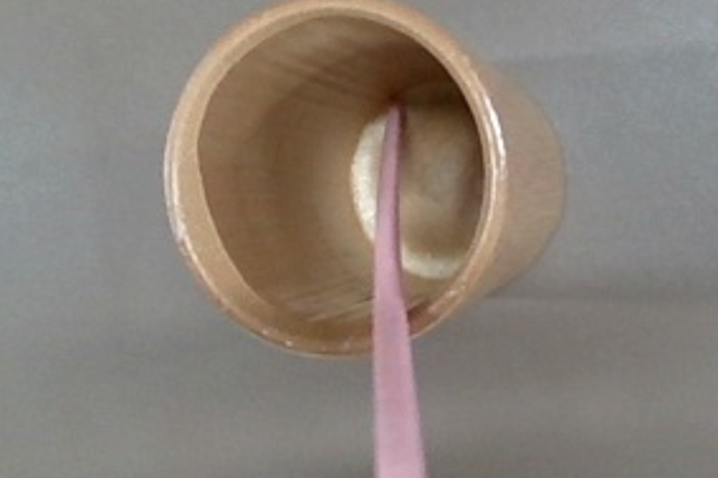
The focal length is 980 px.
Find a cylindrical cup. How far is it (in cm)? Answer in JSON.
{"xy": [271, 160], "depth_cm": 27.9}
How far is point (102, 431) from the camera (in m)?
0.370
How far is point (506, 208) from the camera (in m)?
0.238
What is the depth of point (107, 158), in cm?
36.6
